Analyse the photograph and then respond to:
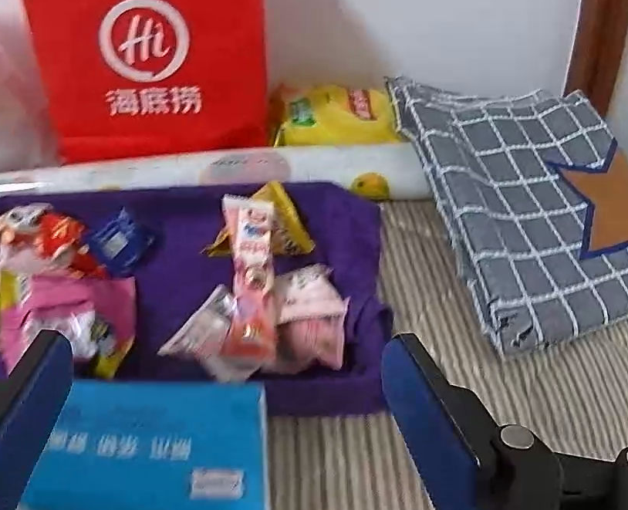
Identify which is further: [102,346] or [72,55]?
[72,55]

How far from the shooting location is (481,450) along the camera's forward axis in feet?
0.255

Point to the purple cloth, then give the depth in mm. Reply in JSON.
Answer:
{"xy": [173, 290], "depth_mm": 368}

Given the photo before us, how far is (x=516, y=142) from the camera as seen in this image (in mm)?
468

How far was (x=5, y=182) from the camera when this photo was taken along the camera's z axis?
1.289 ft

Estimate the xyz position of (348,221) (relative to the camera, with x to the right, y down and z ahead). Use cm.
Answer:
(2.9, -2.8, 40.4)

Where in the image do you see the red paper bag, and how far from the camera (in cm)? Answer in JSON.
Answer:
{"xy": [153, 43], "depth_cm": 38.0}

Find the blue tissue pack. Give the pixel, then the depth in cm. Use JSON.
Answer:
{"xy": [157, 460], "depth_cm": 21.7}

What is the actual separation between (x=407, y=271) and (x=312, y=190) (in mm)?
111

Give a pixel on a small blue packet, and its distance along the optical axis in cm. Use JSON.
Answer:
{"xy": [123, 240], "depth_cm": 36.8}

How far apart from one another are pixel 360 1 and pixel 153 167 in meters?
0.310

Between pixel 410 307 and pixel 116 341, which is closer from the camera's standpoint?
pixel 116 341

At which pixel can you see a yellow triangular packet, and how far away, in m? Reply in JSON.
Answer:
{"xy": [291, 223], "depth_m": 0.405}

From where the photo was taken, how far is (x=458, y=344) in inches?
13.92

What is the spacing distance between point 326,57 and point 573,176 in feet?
1.050

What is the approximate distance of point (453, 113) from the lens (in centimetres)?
48.3

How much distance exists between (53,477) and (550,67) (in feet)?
2.361

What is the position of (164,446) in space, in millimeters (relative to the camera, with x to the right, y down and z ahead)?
(-73, 100, 222)

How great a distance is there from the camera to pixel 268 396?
28.5 centimetres

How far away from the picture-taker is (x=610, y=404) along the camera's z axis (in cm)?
31.2

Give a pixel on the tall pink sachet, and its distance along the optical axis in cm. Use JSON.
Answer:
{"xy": [250, 282], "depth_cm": 31.0}

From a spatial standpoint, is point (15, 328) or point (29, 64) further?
point (29, 64)

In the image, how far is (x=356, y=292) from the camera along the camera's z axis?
33.5 cm
